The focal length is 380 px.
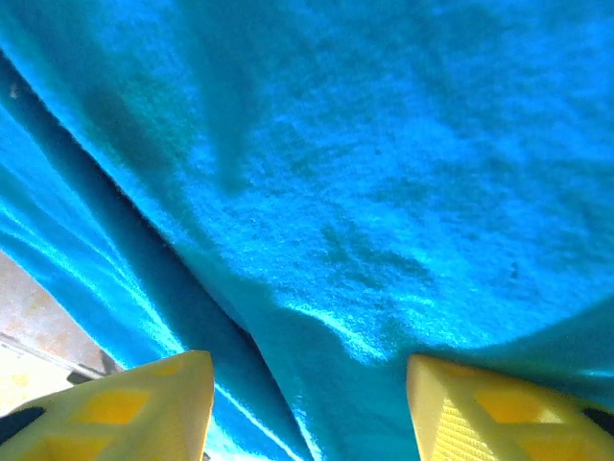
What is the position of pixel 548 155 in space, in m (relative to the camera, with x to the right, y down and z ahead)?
(0.031, -0.010, 0.049)

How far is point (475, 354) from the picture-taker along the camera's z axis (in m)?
0.076

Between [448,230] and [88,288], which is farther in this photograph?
[88,288]

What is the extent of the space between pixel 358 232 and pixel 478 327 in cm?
2.9

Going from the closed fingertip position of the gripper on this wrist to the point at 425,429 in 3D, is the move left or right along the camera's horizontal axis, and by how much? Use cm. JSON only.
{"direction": "right", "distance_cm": 2.5}

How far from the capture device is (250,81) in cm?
6.1

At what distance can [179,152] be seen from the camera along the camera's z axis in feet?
0.255

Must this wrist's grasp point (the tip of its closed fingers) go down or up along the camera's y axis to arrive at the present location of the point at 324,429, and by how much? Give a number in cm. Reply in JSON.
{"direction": "down", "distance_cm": 3.1}

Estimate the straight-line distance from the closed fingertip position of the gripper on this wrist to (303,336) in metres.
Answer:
0.008

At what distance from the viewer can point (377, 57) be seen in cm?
5.1

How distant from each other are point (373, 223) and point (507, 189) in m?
0.023

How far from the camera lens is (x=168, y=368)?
7.9 centimetres

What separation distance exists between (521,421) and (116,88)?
9.6 cm

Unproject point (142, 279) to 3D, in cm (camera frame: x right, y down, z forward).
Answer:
(-4.6, 1.4, 10.2)

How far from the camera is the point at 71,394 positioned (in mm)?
68

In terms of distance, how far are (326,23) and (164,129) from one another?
0.041 m

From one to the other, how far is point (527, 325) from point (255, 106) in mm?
61

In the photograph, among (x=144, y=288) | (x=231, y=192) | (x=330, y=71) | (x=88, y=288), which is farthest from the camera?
(x=88, y=288)

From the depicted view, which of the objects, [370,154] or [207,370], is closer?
[370,154]

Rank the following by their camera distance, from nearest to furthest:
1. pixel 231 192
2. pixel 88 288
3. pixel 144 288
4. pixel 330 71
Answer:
pixel 330 71 → pixel 231 192 → pixel 144 288 → pixel 88 288

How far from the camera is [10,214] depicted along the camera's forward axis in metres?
0.126

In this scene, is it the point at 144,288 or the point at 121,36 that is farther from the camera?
the point at 144,288

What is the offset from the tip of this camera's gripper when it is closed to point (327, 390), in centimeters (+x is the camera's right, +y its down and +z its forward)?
(0.5, 1.3, 1.7)

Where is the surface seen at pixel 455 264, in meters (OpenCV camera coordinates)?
(0.026, 0.007, 0.066)

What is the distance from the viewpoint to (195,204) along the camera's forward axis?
3.32 inches

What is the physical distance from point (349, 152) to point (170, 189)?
0.149ft

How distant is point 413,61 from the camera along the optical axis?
4.9 cm
